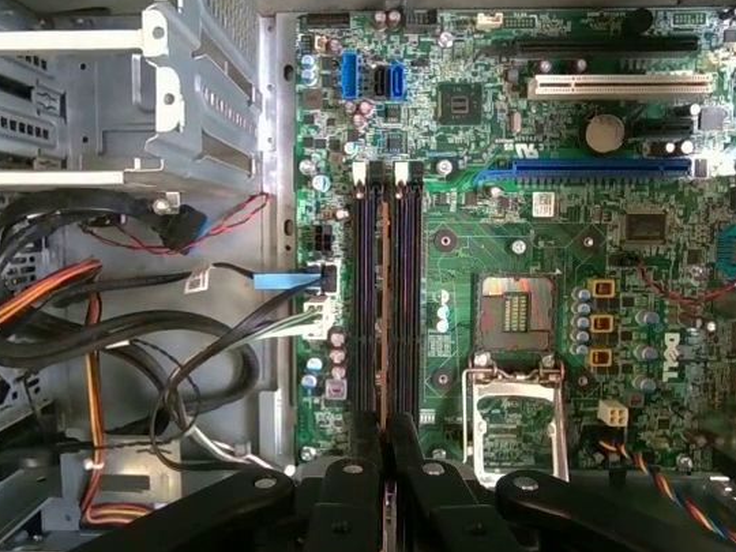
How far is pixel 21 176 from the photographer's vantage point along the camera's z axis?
158 millimetres

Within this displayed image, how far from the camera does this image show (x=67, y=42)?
0.481 ft

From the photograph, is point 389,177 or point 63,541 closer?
point 389,177

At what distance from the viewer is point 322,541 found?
84 mm

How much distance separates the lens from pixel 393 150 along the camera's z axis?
28.5 centimetres

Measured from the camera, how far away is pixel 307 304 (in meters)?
0.271

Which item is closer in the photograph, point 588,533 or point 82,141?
point 588,533

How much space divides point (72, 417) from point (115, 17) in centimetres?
23.2

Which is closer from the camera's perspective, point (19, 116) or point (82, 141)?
point (19, 116)

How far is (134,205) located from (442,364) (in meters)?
0.177

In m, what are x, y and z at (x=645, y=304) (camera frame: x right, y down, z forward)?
(0.149, 0.015, 0.295)

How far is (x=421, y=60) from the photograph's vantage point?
0.280 metres

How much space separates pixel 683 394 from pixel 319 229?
0.216m

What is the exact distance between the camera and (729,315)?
0.288 m

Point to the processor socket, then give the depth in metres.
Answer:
(518, 319), 0.295 metres

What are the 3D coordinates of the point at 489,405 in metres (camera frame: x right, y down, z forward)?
(0.067, 0.071, 0.301)

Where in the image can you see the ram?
[383,314]

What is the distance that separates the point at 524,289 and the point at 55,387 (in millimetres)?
274

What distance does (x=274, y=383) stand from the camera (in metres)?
0.309
